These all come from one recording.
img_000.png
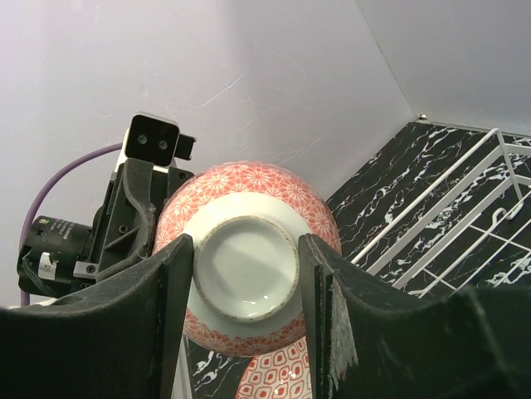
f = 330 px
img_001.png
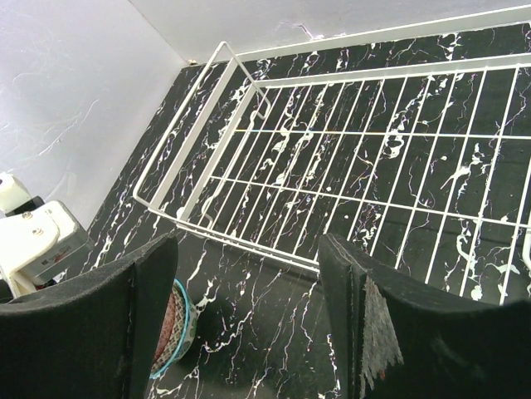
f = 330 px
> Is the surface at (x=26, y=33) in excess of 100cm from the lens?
no
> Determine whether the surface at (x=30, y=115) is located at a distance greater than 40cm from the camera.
yes
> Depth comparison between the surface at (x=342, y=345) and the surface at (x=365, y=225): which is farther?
the surface at (x=365, y=225)
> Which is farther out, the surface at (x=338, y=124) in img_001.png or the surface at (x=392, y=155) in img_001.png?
the surface at (x=338, y=124) in img_001.png
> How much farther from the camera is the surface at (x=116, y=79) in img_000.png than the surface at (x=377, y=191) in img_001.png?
17.8cm
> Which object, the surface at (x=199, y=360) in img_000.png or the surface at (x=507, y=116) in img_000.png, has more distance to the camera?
the surface at (x=199, y=360) in img_000.png
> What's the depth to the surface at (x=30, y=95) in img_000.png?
roughly 53.1cm
